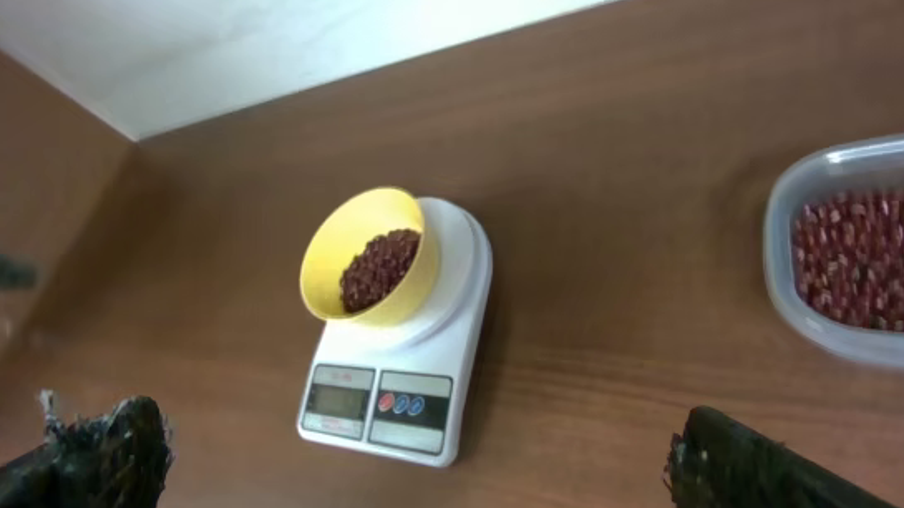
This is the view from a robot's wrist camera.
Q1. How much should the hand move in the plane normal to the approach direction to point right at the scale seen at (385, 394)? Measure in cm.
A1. It's 3.4 cm left and 21.9 cm down.

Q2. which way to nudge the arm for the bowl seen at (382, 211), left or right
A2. Left, that's it.

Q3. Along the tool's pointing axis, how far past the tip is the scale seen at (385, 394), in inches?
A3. 10.2 in or so.

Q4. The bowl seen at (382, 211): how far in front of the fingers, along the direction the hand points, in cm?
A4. 36.1 cm or so.

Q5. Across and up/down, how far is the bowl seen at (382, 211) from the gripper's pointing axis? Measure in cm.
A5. You'd move 4.1 cm left and 10.6 cm down.

